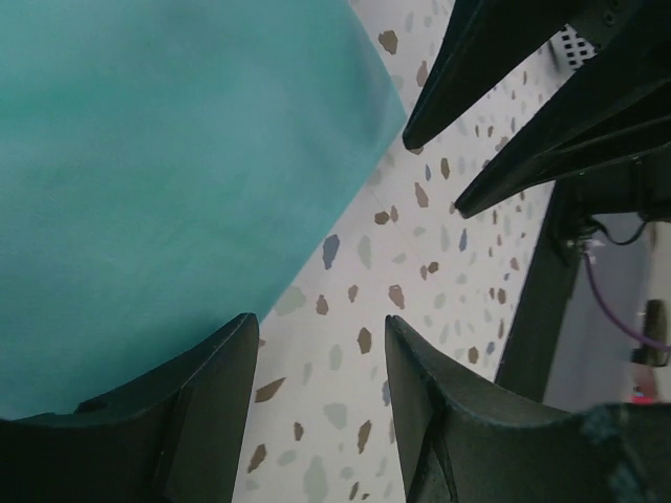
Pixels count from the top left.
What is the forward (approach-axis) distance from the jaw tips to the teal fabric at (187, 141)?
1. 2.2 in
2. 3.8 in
1. 2.2 in
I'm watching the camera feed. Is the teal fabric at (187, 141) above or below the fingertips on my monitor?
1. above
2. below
1. above
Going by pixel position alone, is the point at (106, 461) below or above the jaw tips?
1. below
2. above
1. below
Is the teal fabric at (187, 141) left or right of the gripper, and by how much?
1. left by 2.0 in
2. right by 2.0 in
1. left by 2.0 in
